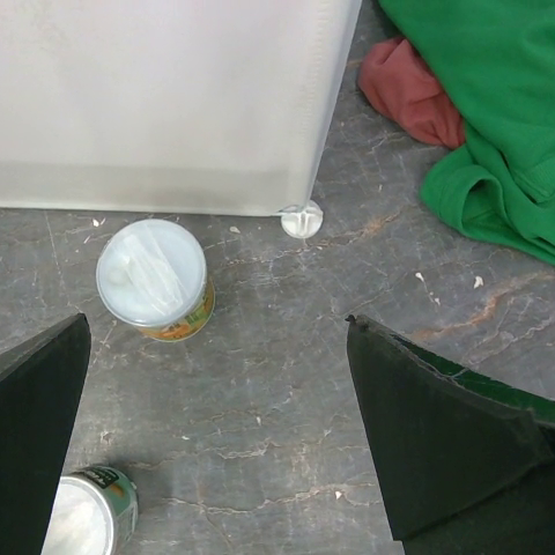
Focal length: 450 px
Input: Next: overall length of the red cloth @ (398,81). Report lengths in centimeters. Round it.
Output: Roughly 11 cm.
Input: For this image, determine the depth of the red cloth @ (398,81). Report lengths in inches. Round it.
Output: Close to 15 in.
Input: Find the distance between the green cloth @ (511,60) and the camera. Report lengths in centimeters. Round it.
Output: Around 34 cm.
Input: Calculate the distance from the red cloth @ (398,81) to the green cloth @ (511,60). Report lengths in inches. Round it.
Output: It comes to 3 in.
